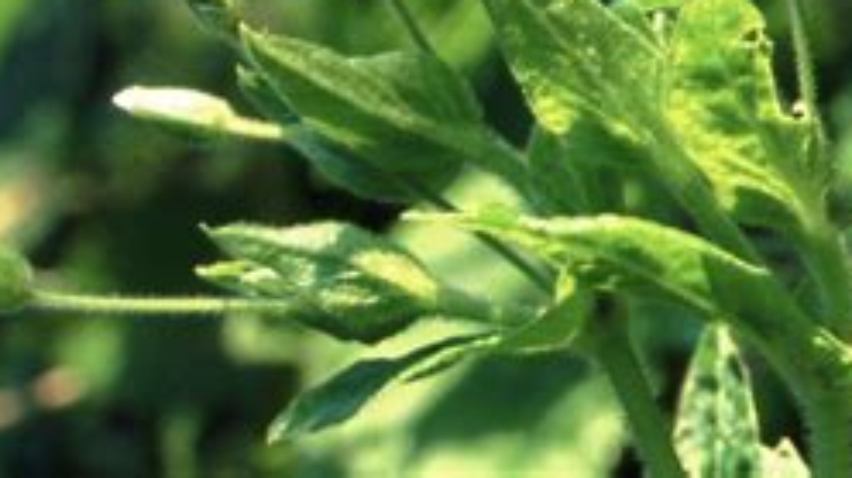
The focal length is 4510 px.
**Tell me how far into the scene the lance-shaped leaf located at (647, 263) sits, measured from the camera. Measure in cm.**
29.4 cm.

